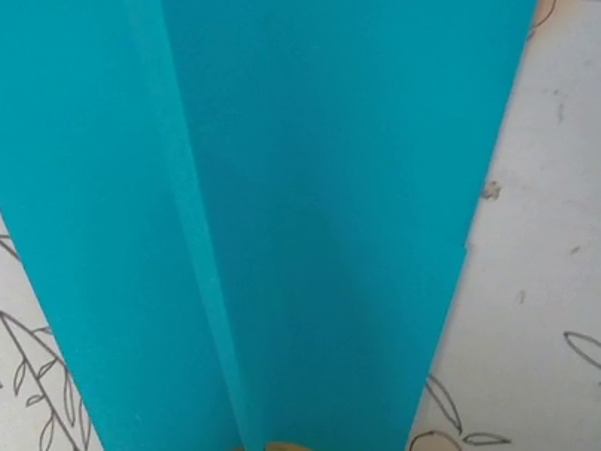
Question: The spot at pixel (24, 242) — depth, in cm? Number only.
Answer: 10.3

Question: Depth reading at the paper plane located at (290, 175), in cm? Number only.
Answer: 10.2

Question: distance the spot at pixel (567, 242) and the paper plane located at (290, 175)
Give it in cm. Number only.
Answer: 4.8

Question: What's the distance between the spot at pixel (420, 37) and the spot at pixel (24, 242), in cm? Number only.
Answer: 7.9

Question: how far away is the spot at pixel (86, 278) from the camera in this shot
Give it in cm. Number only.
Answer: 10.1

